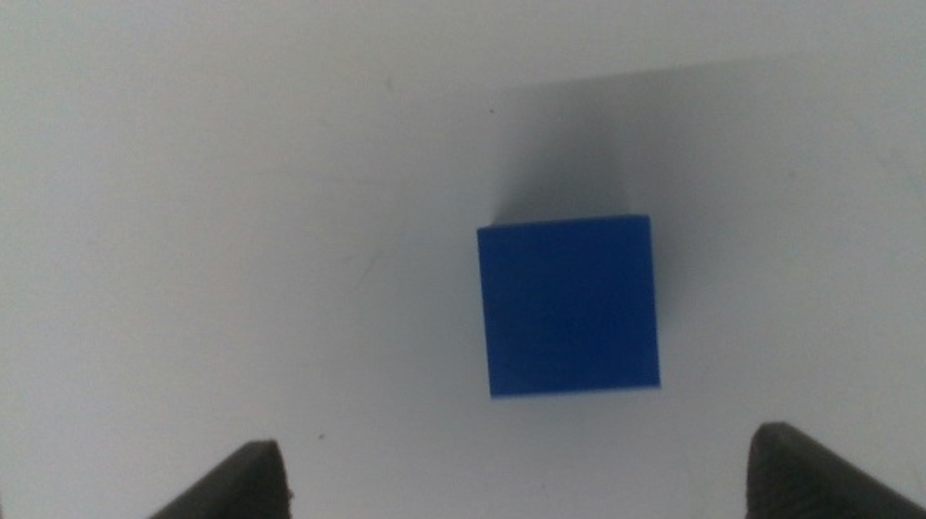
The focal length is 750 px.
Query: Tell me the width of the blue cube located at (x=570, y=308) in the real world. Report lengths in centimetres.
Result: Maybe 4.5cm.
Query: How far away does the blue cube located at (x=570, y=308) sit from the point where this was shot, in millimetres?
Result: It's roughly 199mm from the lens.
